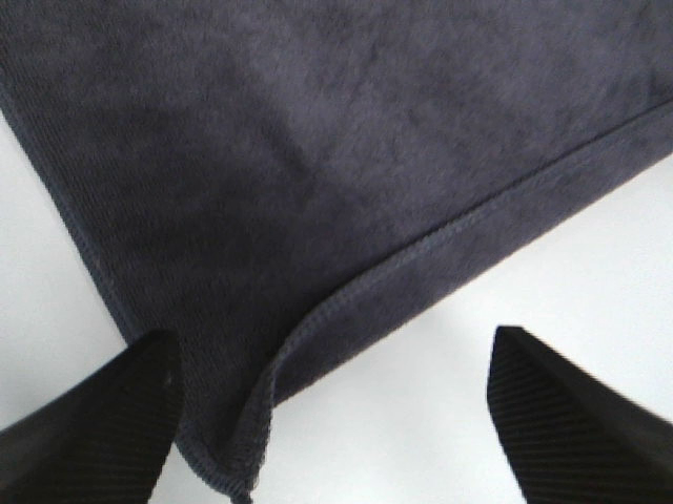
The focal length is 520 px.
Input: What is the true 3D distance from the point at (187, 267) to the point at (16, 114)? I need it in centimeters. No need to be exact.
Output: 8
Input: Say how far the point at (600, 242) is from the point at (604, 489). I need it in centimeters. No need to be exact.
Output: 16
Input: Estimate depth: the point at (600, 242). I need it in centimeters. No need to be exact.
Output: 21
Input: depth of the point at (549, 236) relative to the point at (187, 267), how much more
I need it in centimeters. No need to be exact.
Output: 3
